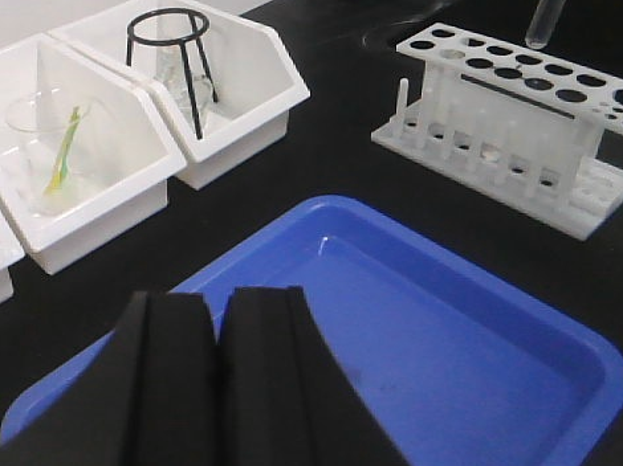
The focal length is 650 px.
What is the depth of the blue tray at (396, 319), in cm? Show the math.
Real span ~ 26.3 cm
Endpoints: (274, 221), (578, 465)
Span in pixels = sqrt((578 - 274)**2 + (465 - 221)**2) = 390 px
Depth = focal length * real span / span in pixels = 650 * 26.3 / 390 = 43.8 cm
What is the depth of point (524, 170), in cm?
59.9
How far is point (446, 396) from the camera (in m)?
0.437
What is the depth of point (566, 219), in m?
0.557
